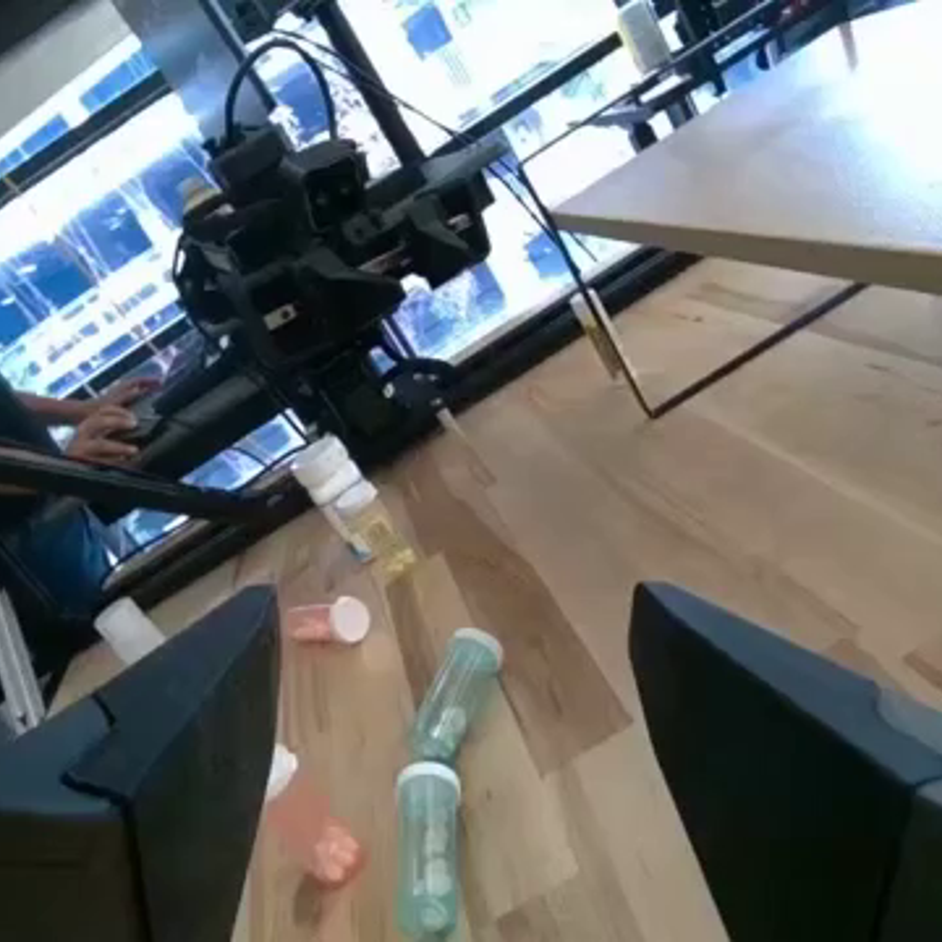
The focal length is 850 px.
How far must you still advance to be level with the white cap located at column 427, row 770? About 7.1 inches.
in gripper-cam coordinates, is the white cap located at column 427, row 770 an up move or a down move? Down, as the camera sees it.
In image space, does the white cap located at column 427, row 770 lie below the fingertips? Yes.
